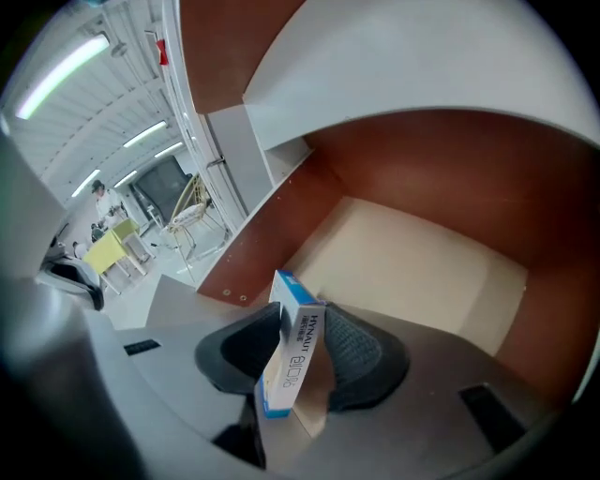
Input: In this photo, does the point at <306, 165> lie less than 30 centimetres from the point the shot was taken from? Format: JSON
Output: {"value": true}
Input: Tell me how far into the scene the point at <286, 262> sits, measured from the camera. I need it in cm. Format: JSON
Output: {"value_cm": 24.7}
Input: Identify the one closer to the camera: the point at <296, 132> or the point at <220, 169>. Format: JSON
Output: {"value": "point at <296, 132>"}
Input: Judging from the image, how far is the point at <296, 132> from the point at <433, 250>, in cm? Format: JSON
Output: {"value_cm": 17.8}
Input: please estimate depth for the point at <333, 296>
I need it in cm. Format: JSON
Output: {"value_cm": 16.8}
